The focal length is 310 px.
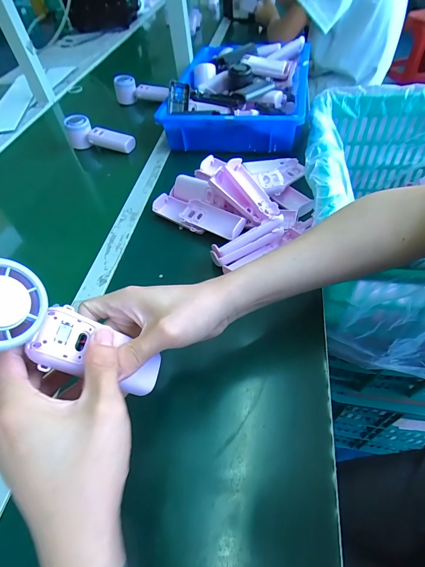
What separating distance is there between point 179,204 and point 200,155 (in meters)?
0.19

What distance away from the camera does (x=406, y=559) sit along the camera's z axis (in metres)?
0.37

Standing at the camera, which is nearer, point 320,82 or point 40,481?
point 40,481

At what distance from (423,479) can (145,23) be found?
81.14 inches

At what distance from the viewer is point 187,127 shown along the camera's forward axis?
602mm

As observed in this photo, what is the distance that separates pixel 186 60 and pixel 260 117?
36.4 cm

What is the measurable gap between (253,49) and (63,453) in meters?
0.90

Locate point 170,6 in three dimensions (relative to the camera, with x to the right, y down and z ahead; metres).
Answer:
(-0.096, -0.633, 0.709)

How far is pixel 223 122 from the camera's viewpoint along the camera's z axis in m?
0.58

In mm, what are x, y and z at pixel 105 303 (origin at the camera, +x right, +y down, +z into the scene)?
(-92, 17, 267)

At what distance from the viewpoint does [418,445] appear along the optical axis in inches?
31.76

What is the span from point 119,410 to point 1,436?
65 millimetres

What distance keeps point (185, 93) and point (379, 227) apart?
523 mm

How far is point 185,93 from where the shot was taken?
637 millimetres

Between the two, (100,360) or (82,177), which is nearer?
(100,360)

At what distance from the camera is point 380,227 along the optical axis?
30.0 cm

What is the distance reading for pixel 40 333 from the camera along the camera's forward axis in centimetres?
21.5

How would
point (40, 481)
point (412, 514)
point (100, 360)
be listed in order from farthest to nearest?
point (412, 514), point (100, 360), point (40, 481)

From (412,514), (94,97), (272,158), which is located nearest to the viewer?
(412,514)

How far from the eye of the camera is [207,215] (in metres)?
0.51

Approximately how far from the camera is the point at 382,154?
2.271 feet

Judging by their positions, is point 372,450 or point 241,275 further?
point 372,450

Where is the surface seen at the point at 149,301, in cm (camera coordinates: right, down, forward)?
(-5.2, 1.5, 25.8)
